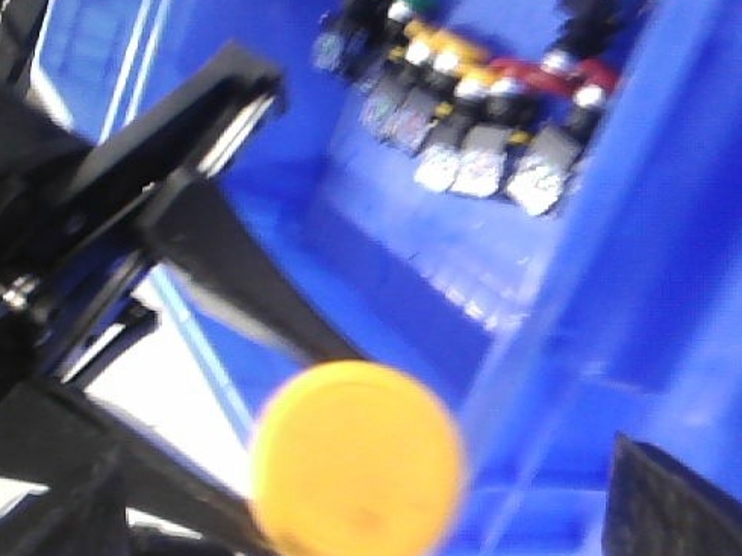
In the wrist-mounted camera's picture, how far above or below the tool's aim does the yellow button at <358, 450> appear? In inches, please.
Answer: Estimate: 0.4 inches up.
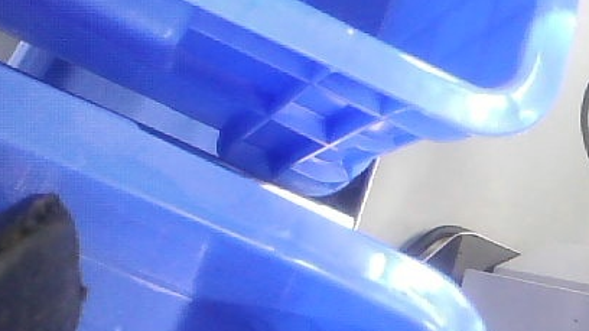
In the wrist-mounted camera's picture, how far above or below the tool's aim does the blue crate at <358, 36> appear? In inches, please.
Answer: Estimate: 0.5 inches up.
